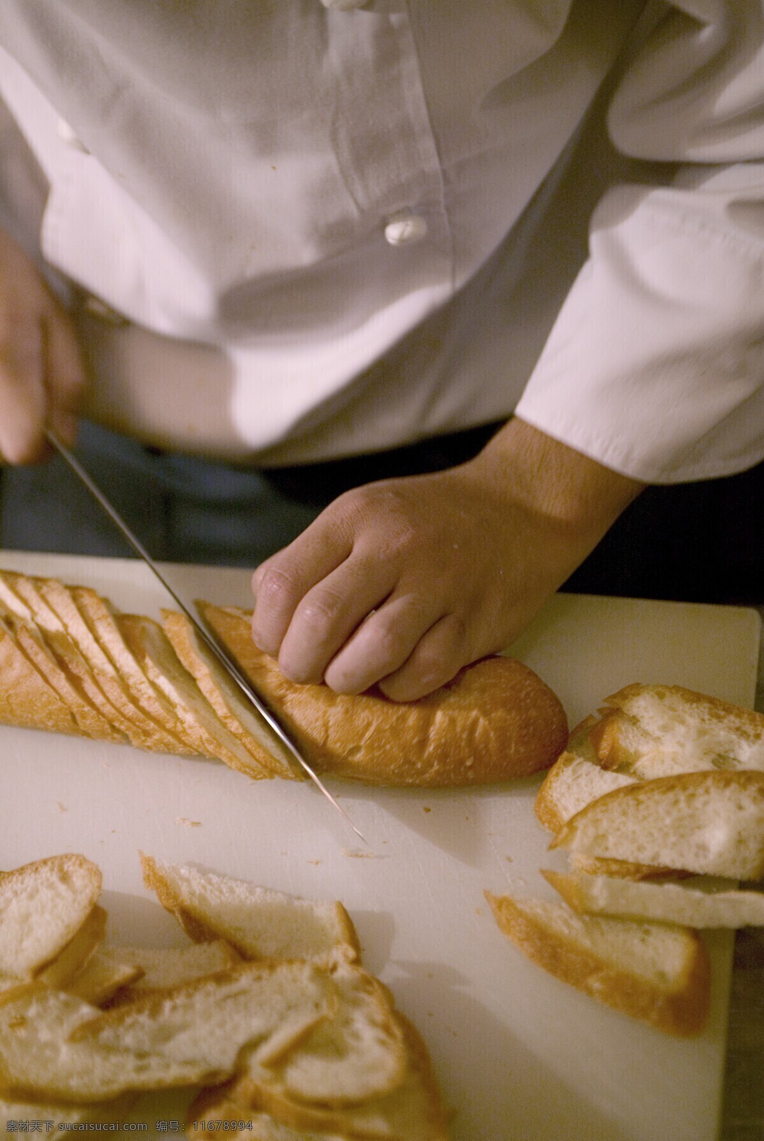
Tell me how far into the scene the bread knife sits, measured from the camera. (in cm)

41.4 cm.

